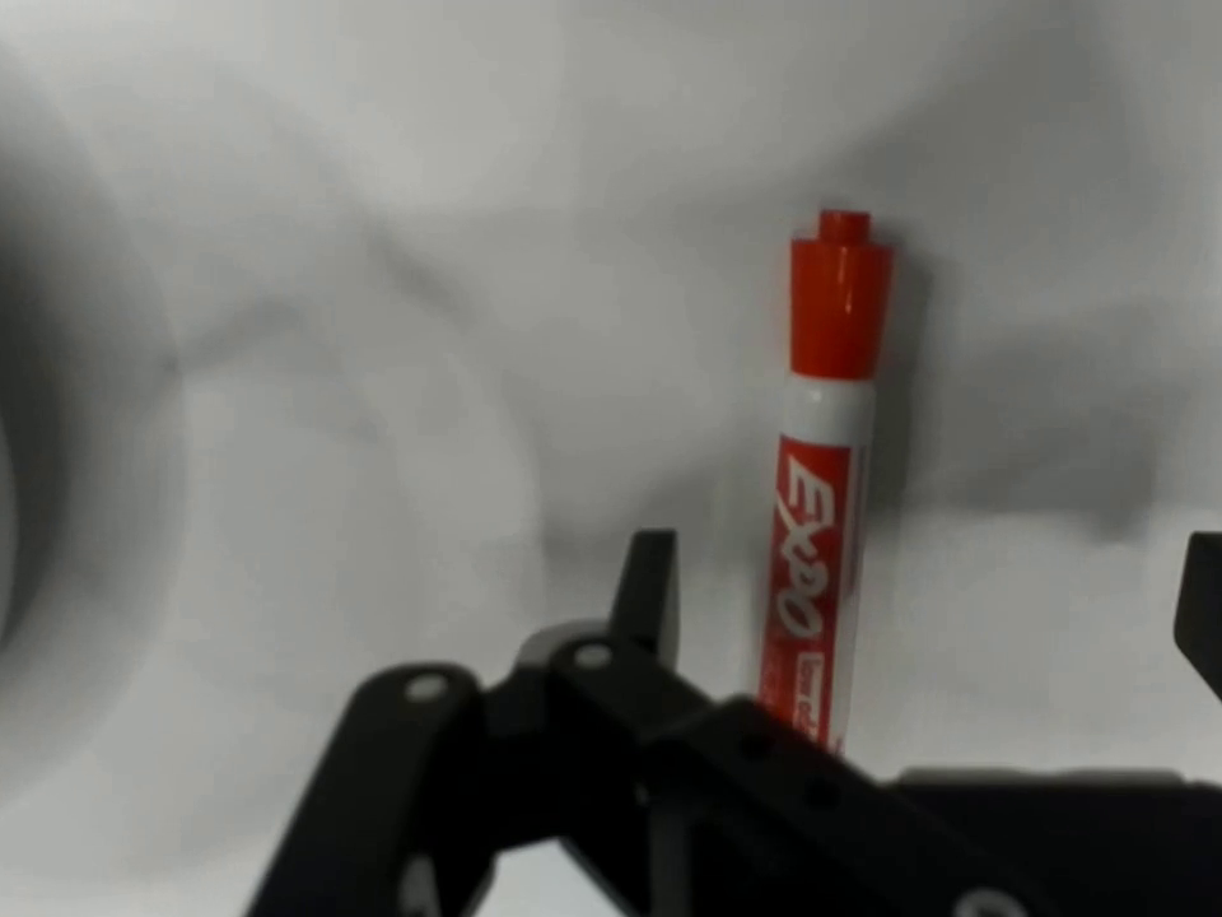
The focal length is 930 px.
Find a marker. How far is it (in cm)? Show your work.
Location: (836, 265)
Opposite edges: (777, 475), (867, 482)
Span in pixels = √((867 - 777)² + (482 - 475)²) = 90 px
True span ≈ 1.6 cm
Depth = focal length · true span / span in pixels = 930 · 1.6 / 90 = 16.5 cm
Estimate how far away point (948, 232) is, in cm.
17.0
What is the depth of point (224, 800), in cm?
19.6
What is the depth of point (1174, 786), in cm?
9.6
